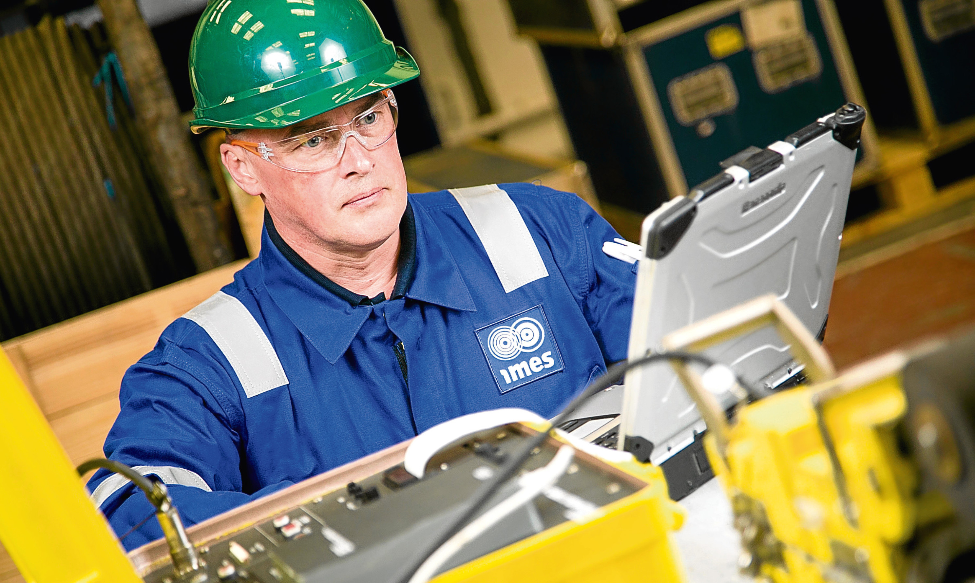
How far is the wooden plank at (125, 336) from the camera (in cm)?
265.6
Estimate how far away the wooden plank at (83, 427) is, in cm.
266.7
